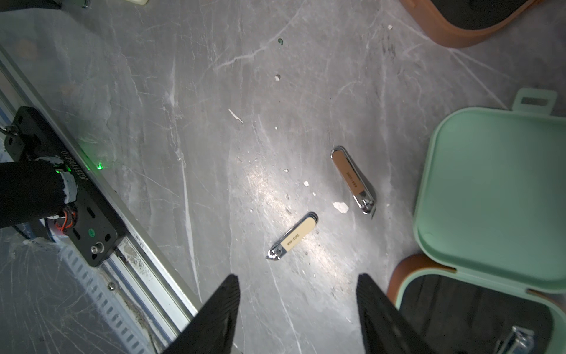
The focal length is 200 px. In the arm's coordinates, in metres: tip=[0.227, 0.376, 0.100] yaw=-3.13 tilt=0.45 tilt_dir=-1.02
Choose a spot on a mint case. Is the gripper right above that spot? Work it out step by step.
Mint case: pixel (490, 199)
Going straight down, the gripper lands at: (311, 226)
Offset right in the image ~ 0.132 m
Offset up in the image ~ 0.029 m
Image right, in the arm's axes = (cos(yaw), sin(yaw)) = (cos(-3.13), sin(-3.13)) = (-1.000, -0.012)
Image up, in the arm's axes = (-sin(yaw), cos(yaw)) = (0.012, -1.000)
Move = offset right * image right + offset up * image up = 0.132 * (-1.000, -0.012) + 0.029 * (0.012, -1.000) = (-0.132, -0.031) m
Target = tip + move = (0.227, 0.376) + (-0.132, -0.031) = (0.095, 0.345) m
Distance to move = sqrt((-0.132)**2 + (-0.031)**2) = 0.136 m
Lined up (within 0.02 m)? 0.136 >= 0.02, so no
